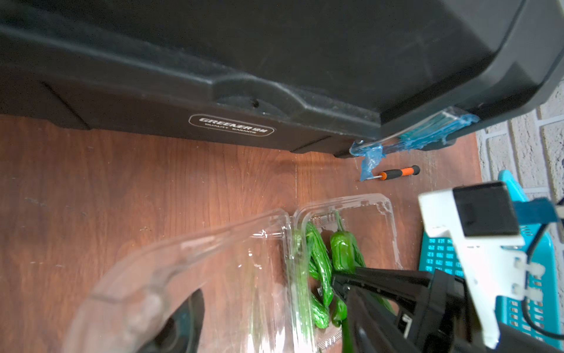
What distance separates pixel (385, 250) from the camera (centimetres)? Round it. About 29cm.
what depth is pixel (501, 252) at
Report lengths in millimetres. It's about 134mm away.
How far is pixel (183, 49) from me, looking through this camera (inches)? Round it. Somewhere near 3in.
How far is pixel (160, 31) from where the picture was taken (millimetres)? Somewhere near 64mm.
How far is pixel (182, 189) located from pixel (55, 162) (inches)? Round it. Roughly 3in in a straight line.
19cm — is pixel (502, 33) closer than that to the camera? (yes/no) yes
